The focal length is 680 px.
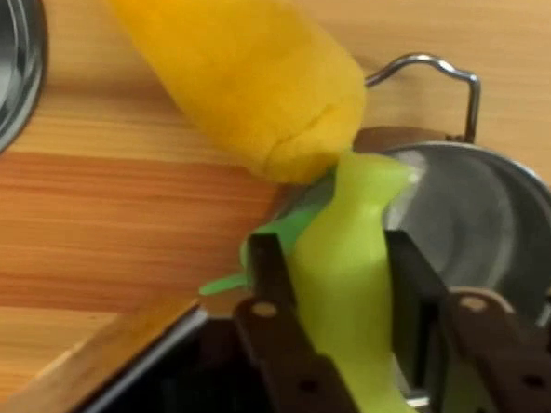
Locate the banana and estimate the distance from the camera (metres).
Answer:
(347, 288), 0.157 metres

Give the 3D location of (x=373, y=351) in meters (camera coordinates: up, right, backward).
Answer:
(-0.032, 0.022, -0.154)

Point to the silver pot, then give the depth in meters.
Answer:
(477, 217), 0.232 meters

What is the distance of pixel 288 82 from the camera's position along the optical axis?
0.593ft

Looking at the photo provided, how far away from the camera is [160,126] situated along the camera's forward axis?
8.67 inches

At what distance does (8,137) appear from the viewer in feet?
0.704

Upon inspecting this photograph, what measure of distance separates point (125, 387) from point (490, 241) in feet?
0.537

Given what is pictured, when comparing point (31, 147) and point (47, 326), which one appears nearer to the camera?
point (31, 147)

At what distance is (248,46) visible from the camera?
17.9 centimetres

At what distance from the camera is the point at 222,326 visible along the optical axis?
0.123 m

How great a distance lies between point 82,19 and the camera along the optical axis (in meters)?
0.203

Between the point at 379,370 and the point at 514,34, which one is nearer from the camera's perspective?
the point at 379,370

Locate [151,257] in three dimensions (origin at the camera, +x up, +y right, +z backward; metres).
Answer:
(-0.018, -0.045, -0.242)

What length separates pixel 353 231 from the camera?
165mm

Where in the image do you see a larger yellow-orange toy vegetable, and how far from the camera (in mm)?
[231,46], 178 mm

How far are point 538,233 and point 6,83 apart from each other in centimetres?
17.3

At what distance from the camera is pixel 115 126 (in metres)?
0.219

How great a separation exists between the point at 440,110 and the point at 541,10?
0.040 m

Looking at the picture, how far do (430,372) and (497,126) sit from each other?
124 millimetres

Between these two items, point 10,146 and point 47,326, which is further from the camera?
point 47,326
